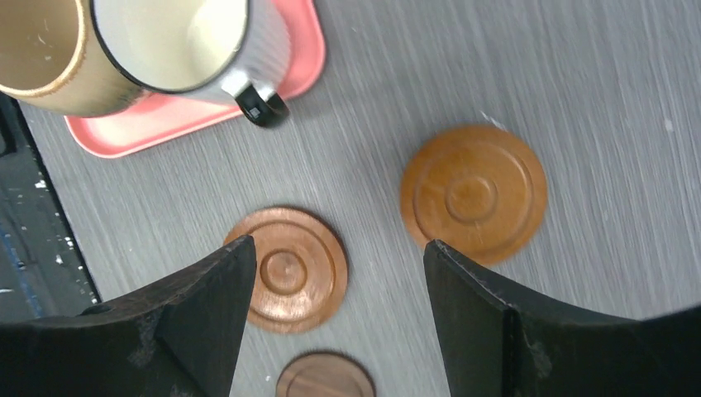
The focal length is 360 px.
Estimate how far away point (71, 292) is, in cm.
33.0
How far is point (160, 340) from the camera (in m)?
0.073
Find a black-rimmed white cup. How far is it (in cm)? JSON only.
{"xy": [200, 50], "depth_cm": 27.9}
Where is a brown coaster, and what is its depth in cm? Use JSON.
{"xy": [473, 193], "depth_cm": 27.5}
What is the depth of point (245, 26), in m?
0.182
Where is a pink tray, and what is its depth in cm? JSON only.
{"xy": [164, 117], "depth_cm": 29.1}
